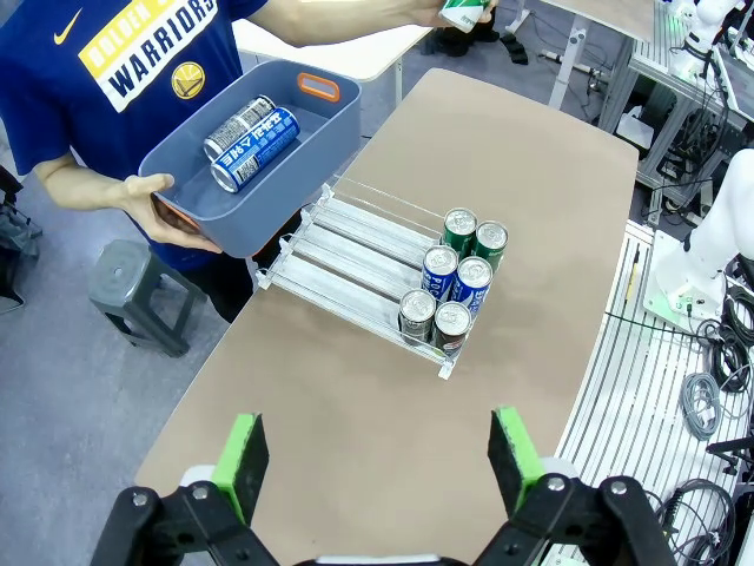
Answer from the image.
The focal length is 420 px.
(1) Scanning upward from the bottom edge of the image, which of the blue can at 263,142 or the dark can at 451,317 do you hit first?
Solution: the dark can
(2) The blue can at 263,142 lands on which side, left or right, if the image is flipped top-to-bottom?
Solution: left
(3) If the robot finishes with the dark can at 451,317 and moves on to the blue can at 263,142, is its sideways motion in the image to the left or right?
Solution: left
